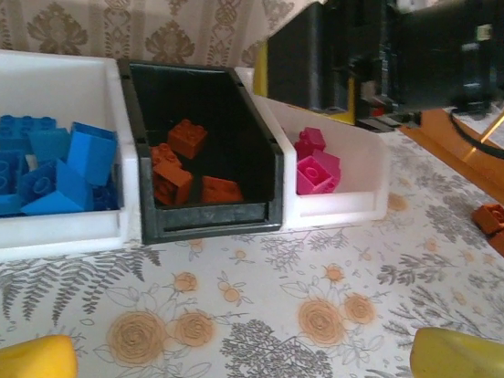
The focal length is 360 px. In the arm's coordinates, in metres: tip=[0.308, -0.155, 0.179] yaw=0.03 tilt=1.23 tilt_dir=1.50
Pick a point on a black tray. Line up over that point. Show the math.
Black tray: pixel (205, 219)
Where the gripper would land: below the image
Offset right in the image ≈ 0.003 m
Offset up in the image ≈ 0.159 m
Image right, in the arm's axes = (cos(yaw), sin(yaw)) = (cos(0.03), sin(0.03)) = (1.000, 0.030)
Image up, in the arm's axes = (-sin(yaw), cos(yaw)) = (-0.030, 1.000)
Move = offset right × image right + offset up × image up = 0.003 × (1.000, 0.030) + 0.159 × (-0.030, 1.000) = (-0.002, 0.159) m
New position = tip + move = (0.308, -0.155) + (-0.002, 0.159) = (0.306, 0.004) m
Distance to move = √((-0.002)² + 0.159²) = 0.159 m
Lined up already (within 0.02 m)? 0.159 ≥ 0.02, so no
